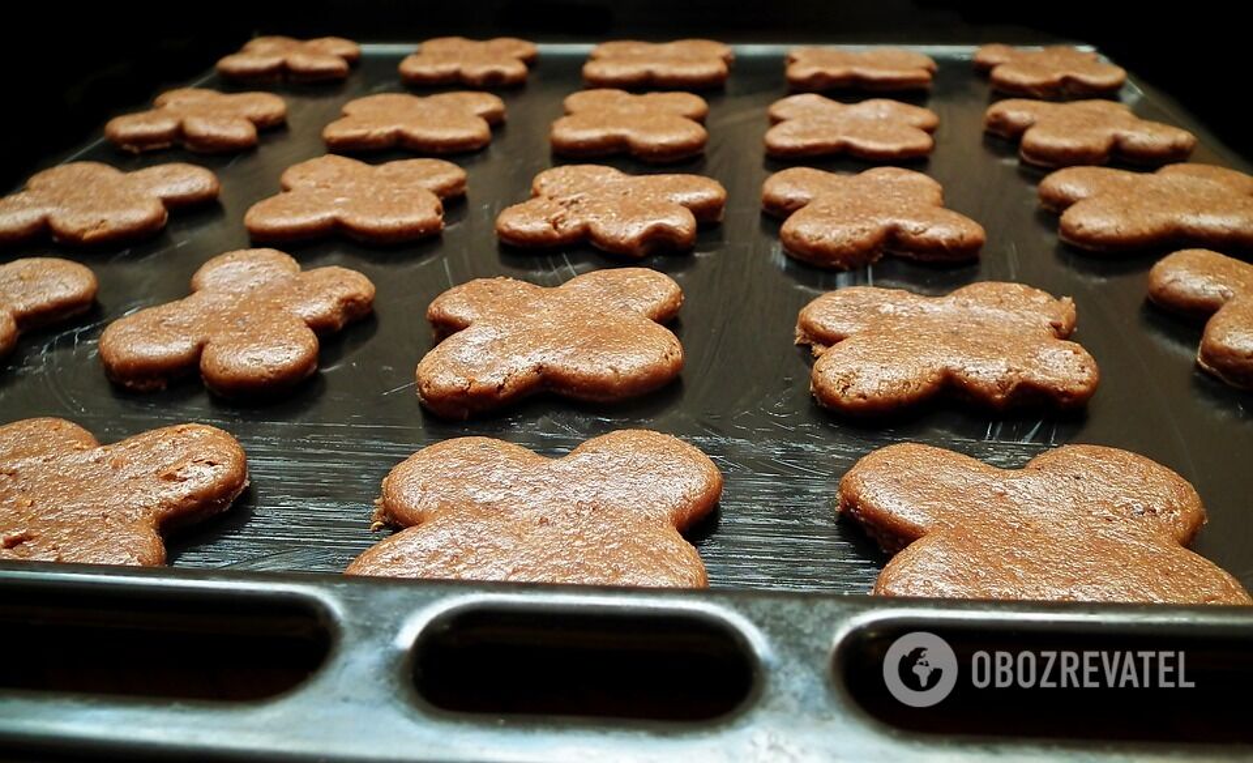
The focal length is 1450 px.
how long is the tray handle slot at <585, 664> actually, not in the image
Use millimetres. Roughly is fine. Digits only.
51

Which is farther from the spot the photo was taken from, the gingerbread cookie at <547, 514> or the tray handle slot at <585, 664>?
gingerbread cookie

